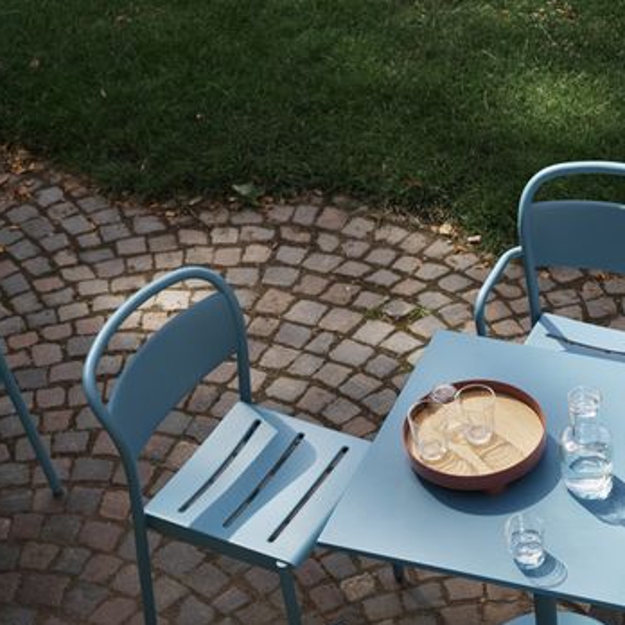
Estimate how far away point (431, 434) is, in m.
4.848
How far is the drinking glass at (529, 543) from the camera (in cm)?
450.0
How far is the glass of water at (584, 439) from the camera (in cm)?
477.0
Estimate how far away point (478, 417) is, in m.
4.922
